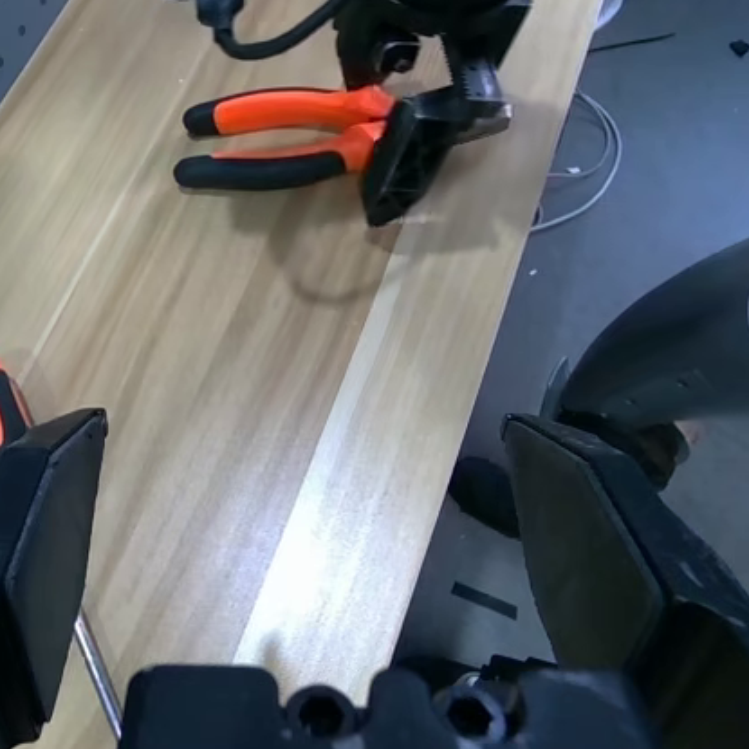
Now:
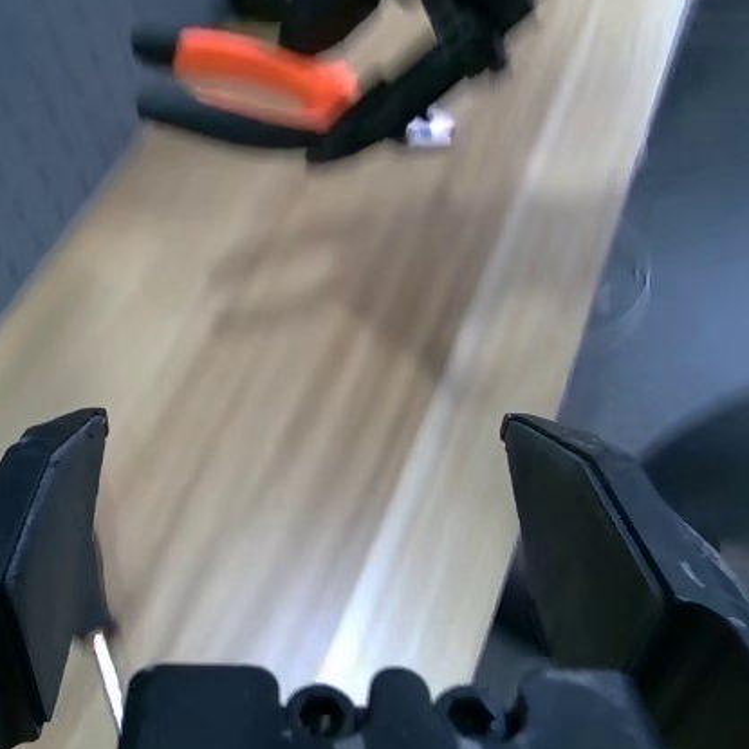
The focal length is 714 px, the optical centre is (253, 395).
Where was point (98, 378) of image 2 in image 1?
[33, 274]
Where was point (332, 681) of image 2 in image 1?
[286, 566]
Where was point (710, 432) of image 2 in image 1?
[671, 300]
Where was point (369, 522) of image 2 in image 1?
[319, 407]
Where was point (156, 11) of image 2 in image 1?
out of view
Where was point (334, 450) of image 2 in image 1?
[282, 335]
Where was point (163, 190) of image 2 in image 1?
[91, 66]
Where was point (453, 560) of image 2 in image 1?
[405, 440]
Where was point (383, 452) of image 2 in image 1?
[332, 335]
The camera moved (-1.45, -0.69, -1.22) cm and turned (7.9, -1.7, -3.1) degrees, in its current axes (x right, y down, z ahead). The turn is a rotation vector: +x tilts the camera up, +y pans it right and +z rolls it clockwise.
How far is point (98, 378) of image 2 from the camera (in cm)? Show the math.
Match in image 1: (33, 274)
Lens distortion: small
With the camera's turn undone = (33, 274) rotated by (-7.9, 1.7, 3.1) degrees = (63, 363)
Shift in x = 63 - 98 = -35 px
Pixels from centre = 63 - 253 = -190 px
Depth = (focal length · move right - pixels from centre · move ahead) / shift = (714 · (-1.45) - (-190) · (-1.22)) / (-35) = (-1035.3 - 231.8) / (-35) = -1267.1 / (-35) = 36.2 cm
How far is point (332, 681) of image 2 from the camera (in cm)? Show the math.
Match in image 1: (286, 566)
Lens distortion: small
With the camera's turn undone = (286, 566) rotated by (-7.9, 1.7, 3.1) degrees = (297, 677)
Shift in x = 297 - 332 = -35 px
Pixels from centre = 297 - 253 = 44 px
Depth = (focal length · move right - pixels from centre · move ahead) / shift = (714 · (-1.45) - 44 · (-1.22)) / (-35) = (-1035.3 - (-53.68)) / (-35) = -981.62 / (-35) = 28.0 cm
